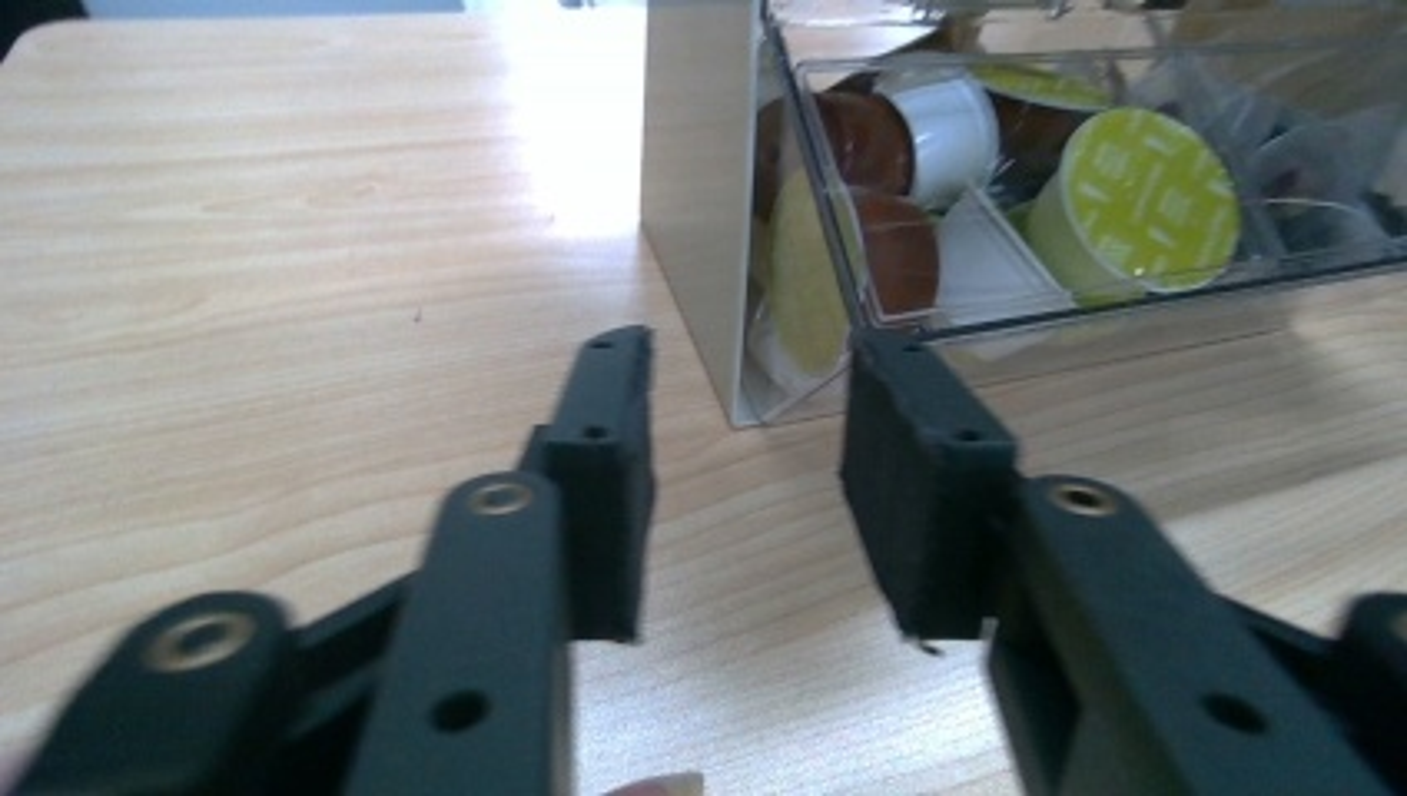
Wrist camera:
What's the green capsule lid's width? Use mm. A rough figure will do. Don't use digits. Fifty-three millimetres
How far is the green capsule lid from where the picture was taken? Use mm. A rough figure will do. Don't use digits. One hundred ninety-two millimetres
